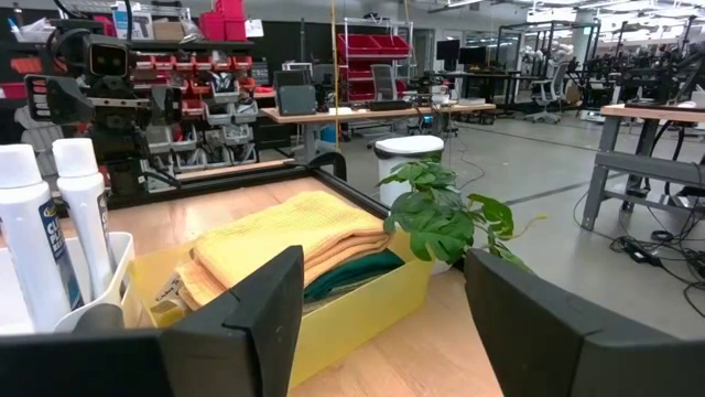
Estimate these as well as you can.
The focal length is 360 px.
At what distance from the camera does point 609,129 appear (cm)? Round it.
approximately 227 centimeters

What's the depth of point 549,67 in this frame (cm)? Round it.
approximately 501 centimeters

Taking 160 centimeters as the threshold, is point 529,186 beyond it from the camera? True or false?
true

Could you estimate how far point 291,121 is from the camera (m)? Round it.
approximately 2.35 meters

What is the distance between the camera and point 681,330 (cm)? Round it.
approximately 153 centimeters

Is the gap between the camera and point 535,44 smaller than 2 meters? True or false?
false

